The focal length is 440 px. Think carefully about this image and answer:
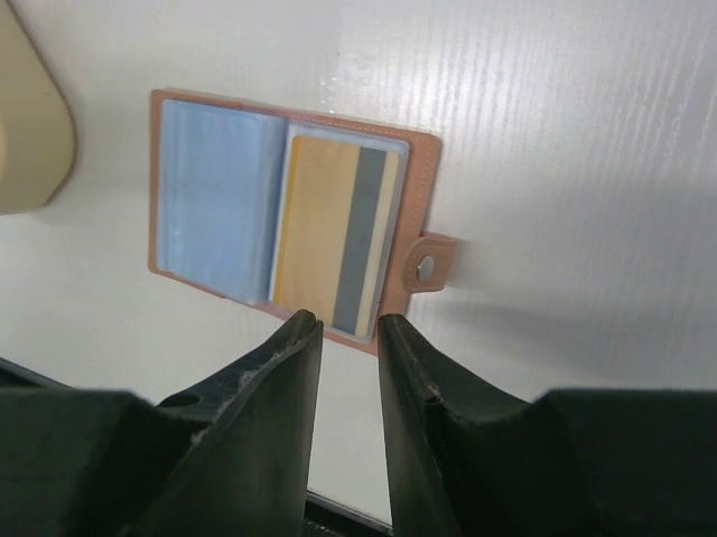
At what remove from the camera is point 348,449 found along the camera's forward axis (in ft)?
0.778

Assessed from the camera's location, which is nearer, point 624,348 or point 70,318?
point 624,348

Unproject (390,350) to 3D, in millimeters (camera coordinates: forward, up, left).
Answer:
(108, -20, -7)

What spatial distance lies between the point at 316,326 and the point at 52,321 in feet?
0.920

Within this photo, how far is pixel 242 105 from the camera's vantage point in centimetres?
21.3

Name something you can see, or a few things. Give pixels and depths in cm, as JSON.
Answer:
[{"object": "light blue card", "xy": [215, 201], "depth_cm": 22.2}]

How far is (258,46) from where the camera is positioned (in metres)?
0.204

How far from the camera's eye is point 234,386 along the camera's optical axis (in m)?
0.079

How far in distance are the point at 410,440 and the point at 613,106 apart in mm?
149

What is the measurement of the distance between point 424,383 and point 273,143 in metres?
0.157

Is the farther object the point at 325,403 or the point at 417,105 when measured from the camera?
the point at 325,403

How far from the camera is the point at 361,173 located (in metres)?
0.194

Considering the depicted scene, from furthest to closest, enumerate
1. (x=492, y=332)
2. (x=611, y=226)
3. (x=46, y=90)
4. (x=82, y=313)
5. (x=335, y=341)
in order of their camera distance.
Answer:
1. (x=82, y=313)
2. (x=46, y=90)
3. (x=335, y=341)
4. (x=492, y=332)
5. (x=611, y=226)

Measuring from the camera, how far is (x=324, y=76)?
0.642 feet

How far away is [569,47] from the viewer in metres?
0.160

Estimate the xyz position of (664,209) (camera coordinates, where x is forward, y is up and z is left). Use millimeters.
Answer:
(160, 21, -111)

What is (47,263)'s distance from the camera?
29.8 cm
